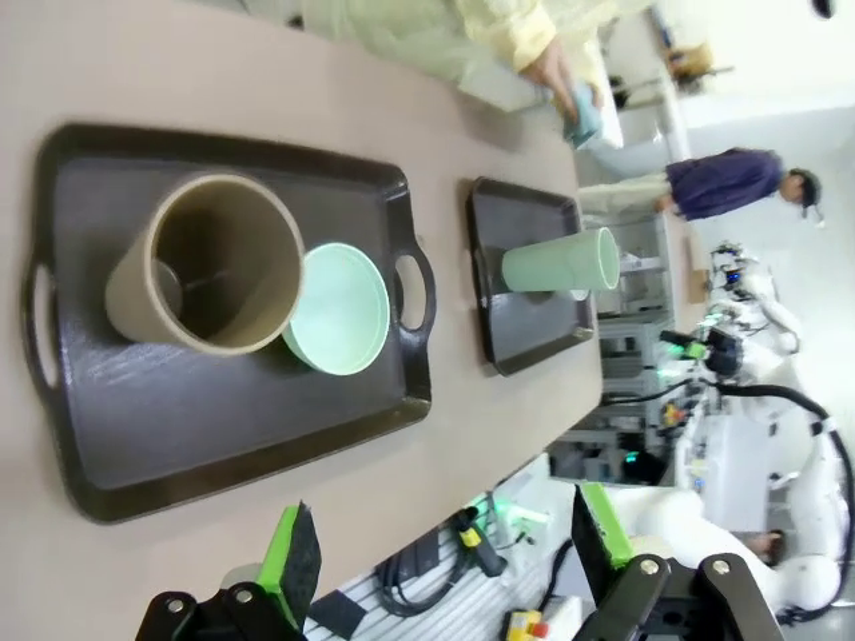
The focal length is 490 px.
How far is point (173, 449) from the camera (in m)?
0.337
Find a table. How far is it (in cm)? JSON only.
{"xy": [202, 68], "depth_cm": 35.8}
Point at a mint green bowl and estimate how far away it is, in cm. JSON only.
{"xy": [341, 311], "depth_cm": 41.7}
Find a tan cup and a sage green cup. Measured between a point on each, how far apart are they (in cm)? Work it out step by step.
Tan cup: at (215, 261), depth ≈ 30.0 cm
Sage green cup: at (561, 261), depth ≈ 65.2 cm
Offset across the image ≈ 33.1 cm
Depth offset = 65.2 - 30.0 = 35.2 cm
Total distance = sqrt(offset across the image^2 + depth offset^2) = sqrt(33.1^2 + 35.2^2) = 48.3 cm
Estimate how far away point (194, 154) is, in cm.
35.0
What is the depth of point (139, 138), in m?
0.303
